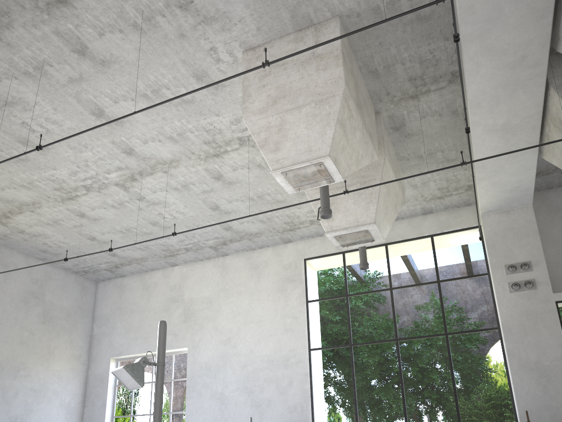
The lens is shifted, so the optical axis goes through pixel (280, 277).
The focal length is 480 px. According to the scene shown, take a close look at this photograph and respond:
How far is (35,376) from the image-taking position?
17.5 metres

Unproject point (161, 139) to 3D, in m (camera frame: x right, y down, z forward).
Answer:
(-2.92, -3.37, 11.74)

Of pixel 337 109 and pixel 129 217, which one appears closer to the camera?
pixel 337 109

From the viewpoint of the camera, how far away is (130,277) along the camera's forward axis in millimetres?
20447

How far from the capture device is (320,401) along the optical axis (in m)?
24.4

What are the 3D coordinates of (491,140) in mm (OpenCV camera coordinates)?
(4770, -3106, 10926)

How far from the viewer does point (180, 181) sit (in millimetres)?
13569

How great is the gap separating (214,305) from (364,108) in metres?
10.7

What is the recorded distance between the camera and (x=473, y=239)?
98.2 ft

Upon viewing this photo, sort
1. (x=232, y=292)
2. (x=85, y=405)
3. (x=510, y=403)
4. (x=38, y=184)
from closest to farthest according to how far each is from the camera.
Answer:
(x=38, y=184)
(x=232, y=292)
(x=85, y=405)
(x=510, y=403)

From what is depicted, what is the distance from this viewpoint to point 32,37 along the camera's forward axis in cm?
878

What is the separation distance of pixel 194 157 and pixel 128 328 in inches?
381

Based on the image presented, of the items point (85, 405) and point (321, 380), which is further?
point (321, 380)

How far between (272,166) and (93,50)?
429 centimetres

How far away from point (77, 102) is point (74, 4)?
2575 millimetres

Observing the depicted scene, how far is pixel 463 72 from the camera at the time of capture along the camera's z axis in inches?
360

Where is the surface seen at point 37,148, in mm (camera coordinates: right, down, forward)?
(-4244, -2250, 8386)

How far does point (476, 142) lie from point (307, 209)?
5.76 metres

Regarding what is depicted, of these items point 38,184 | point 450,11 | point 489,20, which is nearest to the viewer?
point 489,20

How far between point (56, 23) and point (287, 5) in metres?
4.09

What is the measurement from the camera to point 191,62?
9.46 meters

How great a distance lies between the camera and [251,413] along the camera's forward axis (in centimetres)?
1634

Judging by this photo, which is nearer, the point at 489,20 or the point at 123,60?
the point at 489,20
